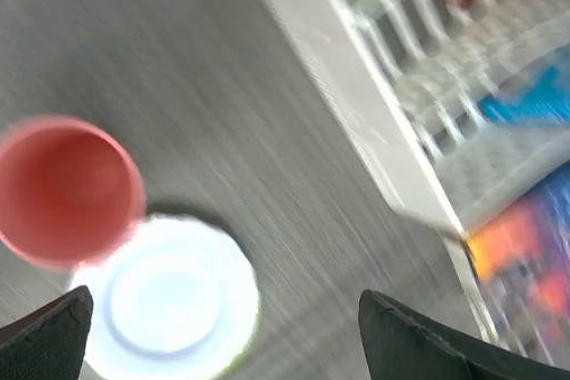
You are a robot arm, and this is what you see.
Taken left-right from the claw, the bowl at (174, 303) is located 4.9 cm to the left.
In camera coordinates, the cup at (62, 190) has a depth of 30.9 cm.
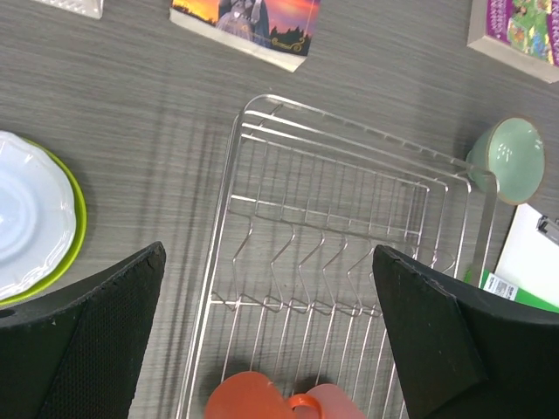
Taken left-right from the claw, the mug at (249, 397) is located 2.6 cm to the left.
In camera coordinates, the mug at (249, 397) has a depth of 32.4 cm.
